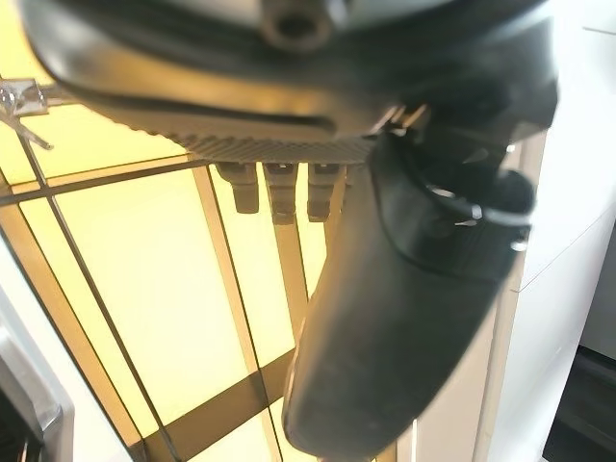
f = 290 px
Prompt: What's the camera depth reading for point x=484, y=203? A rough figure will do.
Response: about 6 cm

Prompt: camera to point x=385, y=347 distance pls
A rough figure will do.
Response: about 7 cm

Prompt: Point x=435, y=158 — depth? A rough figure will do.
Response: about 6 cm

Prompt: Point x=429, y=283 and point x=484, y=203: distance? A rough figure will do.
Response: about 2 cm

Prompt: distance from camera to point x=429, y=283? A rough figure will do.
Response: about 6 cm

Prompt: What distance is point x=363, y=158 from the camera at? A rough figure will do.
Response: about 8 cm

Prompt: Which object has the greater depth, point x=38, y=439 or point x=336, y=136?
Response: point x=38, y=439

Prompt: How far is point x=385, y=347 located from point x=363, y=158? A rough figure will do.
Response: about 5 cm

